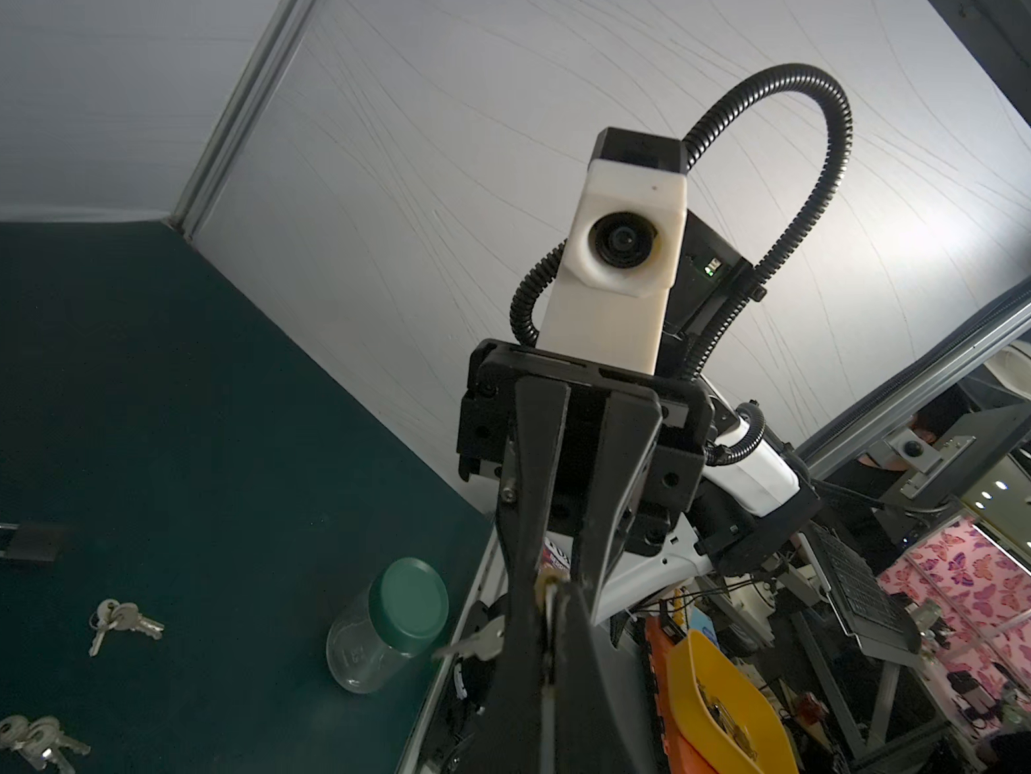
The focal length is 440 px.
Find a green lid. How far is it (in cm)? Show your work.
Location: (410, 591)
Opposite edges: (379, 575), (438, 634)
Apparent size = √((438 − 379)² + (634 − 575)²) = 83 px
True size ≈ 8.0 cm
Depth = focal length × true size / apparent size = 440 × 8.0 / 83 = 42.4 cm
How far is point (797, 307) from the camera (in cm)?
67.3
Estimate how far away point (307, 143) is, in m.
0.716
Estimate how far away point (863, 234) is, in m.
0.634
